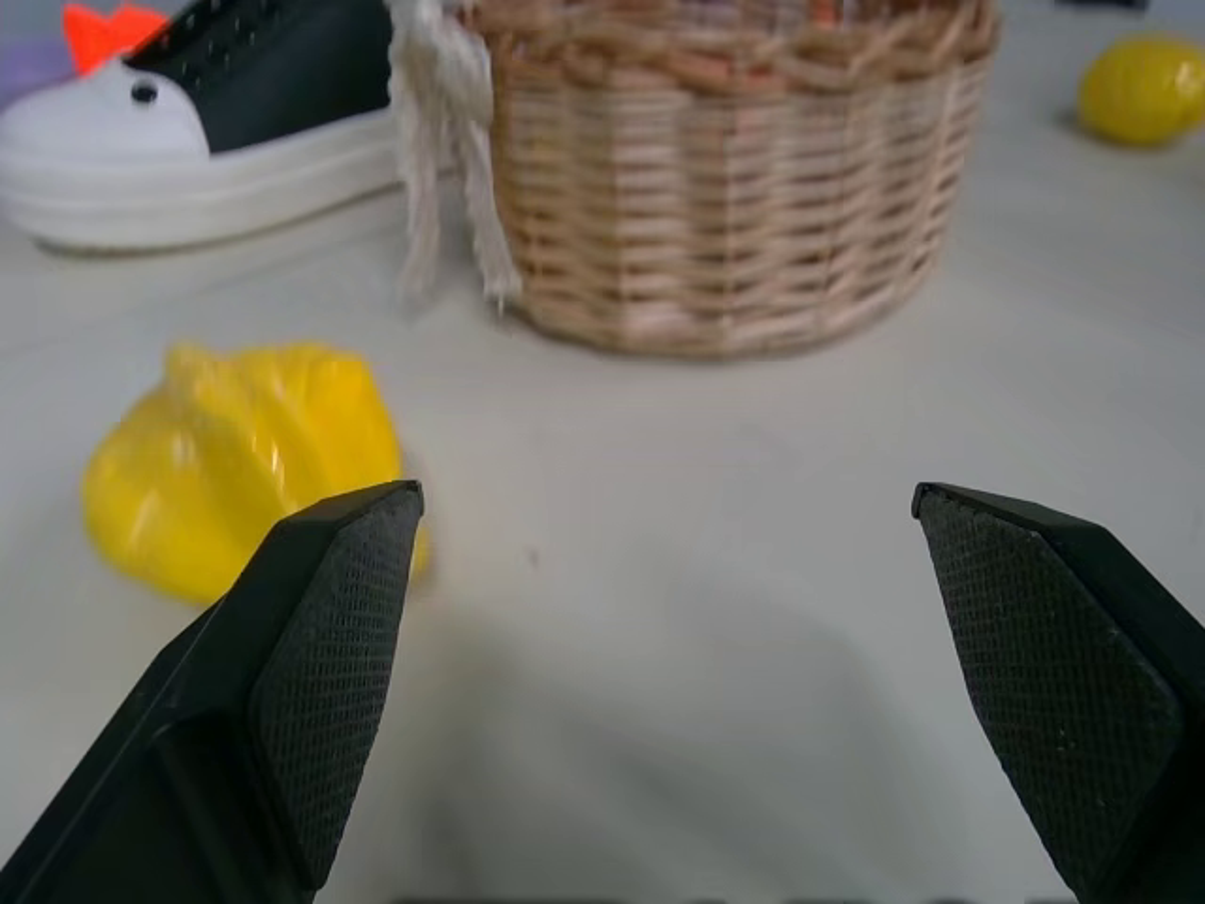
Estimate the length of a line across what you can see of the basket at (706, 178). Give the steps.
Physical size ≈ 15.8 cm
Endpoints: (494, 178), (959, 178)
Apparent size = 959 − 494 = 465 px
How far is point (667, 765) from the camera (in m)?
0.141
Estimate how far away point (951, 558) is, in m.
0.095
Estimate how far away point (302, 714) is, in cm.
6.6
